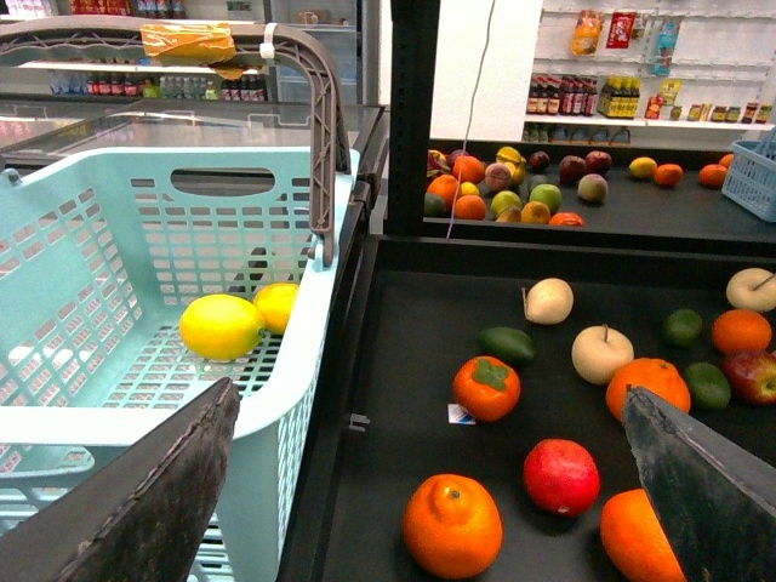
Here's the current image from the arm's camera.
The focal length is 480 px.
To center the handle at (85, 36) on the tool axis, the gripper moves 177 millimeters left and 61 millimeters up.
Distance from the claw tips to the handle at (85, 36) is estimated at 294 millimeters.
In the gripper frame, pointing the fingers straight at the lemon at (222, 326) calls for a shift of 162 millimeters left and 182 millimeters down.
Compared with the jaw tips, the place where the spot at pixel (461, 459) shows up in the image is lower.
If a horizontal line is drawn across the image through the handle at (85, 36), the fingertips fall below it.
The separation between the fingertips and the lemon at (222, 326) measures 386 millimeters.
